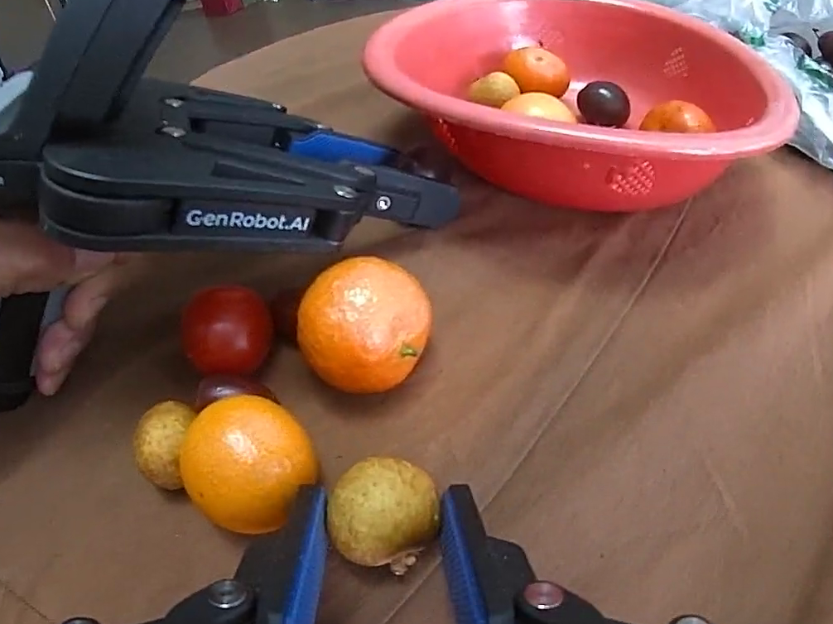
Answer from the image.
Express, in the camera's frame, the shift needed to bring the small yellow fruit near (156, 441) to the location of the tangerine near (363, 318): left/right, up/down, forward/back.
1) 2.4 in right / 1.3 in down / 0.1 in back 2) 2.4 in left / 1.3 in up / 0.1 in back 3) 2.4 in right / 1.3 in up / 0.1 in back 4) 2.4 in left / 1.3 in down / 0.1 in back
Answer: 3
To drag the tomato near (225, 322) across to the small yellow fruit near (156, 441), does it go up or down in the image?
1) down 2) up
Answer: 1
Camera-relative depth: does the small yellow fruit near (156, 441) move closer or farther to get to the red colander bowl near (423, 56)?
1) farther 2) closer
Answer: 1
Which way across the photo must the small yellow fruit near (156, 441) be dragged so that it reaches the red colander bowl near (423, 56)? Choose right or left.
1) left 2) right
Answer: 2
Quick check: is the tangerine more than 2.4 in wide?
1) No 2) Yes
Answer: 1
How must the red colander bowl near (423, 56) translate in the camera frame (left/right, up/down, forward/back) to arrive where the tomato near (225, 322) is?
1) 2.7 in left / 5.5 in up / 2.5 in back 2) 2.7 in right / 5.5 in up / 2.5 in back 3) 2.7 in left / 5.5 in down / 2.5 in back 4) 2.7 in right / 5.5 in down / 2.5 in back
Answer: 3
